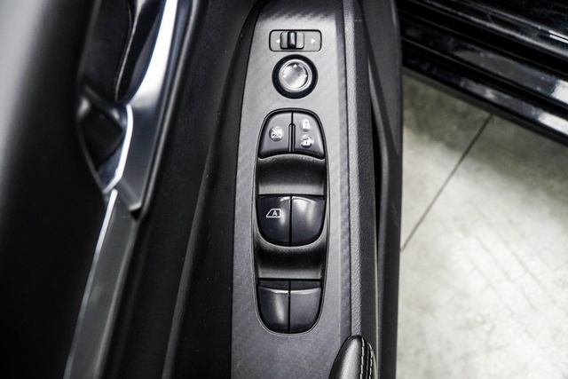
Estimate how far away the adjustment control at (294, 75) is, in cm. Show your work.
Edge pixels: (272, 77), (316, 77)
Actual size ≈ 3.1 cm
Apparent size = 316 − 272 = 44 px
Focal length ≈ 570 px
Depth = focal length × actual size / apparent size = 570 × 3.1 / 44 = 40.2 cm
